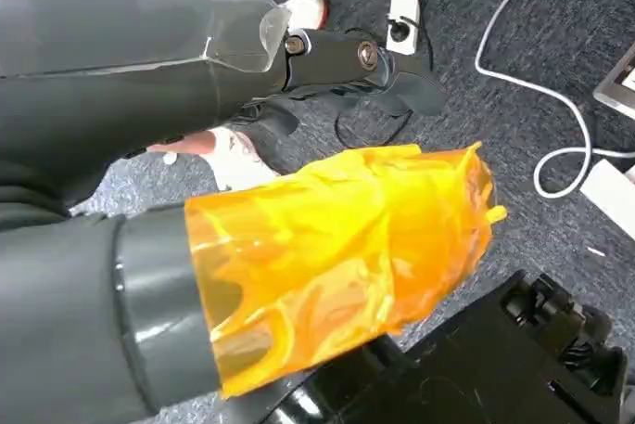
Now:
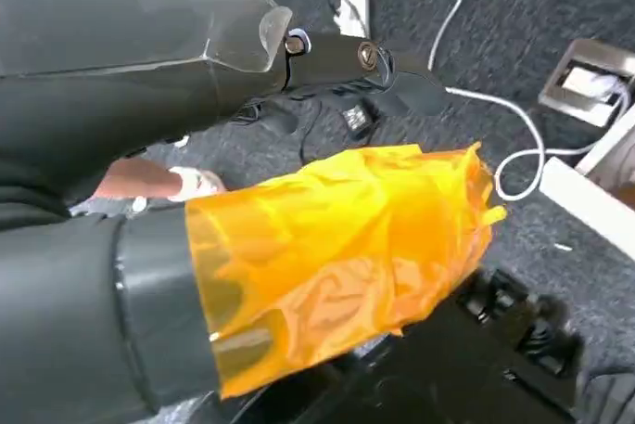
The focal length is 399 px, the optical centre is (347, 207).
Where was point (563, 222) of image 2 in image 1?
[600, 226]
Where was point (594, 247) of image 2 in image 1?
[629, 255]
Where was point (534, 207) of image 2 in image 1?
[571, 207]
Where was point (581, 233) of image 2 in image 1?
[618, 239]
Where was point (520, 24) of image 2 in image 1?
[585, 11]
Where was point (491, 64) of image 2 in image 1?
[547, 52]
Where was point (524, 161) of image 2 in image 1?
[568, 159]
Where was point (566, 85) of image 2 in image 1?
[626, 83]
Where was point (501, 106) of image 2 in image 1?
[552, 98]
